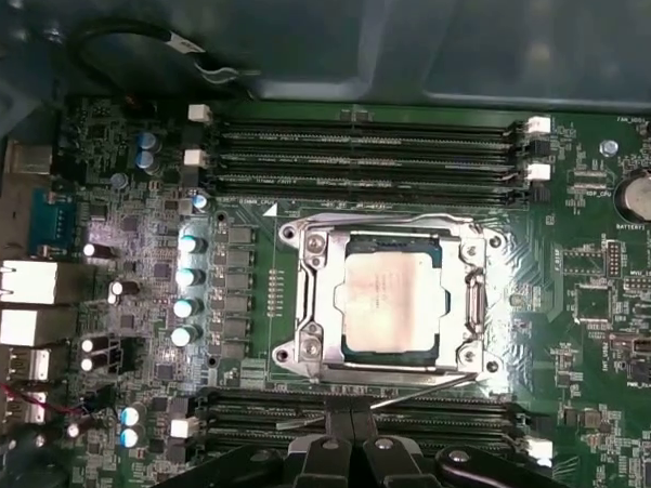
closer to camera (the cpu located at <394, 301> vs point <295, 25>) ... point <295, 25>
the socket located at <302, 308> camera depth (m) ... 0.192
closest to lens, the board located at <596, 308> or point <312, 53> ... point <312, 53>
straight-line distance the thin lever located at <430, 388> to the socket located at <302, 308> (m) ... 0.067
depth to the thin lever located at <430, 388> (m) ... 0.189
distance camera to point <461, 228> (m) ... 0.195
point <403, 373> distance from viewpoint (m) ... 0.190
